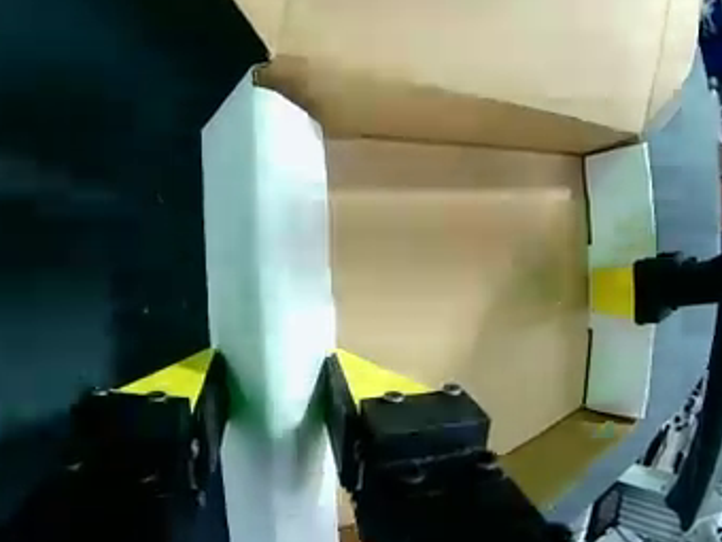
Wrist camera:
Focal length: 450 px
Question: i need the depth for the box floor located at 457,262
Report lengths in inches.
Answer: 6.2 inches.

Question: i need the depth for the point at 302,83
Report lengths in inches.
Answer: 3.6 inches.

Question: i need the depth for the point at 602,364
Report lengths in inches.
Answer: 8.3 inches.

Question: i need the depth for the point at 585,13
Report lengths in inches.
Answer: 4.4 inches.

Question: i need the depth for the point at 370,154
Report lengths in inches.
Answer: 5.3 inches.

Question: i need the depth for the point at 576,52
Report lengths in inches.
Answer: 4.7 inches.

